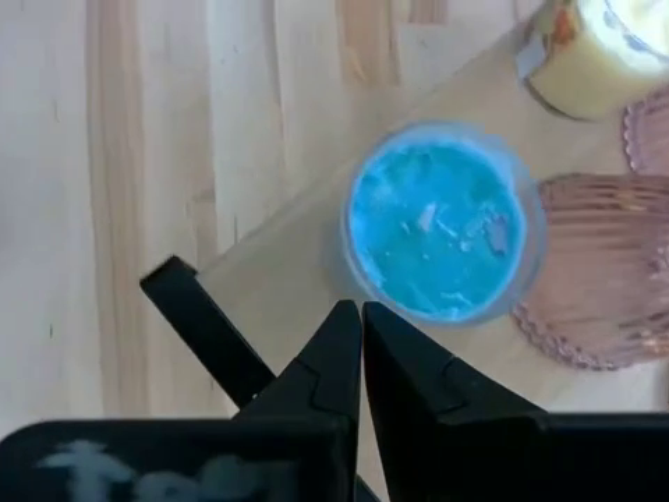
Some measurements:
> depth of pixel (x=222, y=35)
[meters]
It's about 0.311 meters away.
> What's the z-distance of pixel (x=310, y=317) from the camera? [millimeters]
The camera is 146 millimeters from pixel (x=310, y=317).
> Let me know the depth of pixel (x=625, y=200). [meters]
About 0.135 meters.
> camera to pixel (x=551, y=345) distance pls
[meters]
About 0.154 meters.
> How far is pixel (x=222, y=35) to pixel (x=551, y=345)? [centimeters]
Approximately 28.3 centimeters.
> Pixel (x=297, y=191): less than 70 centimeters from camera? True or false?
true
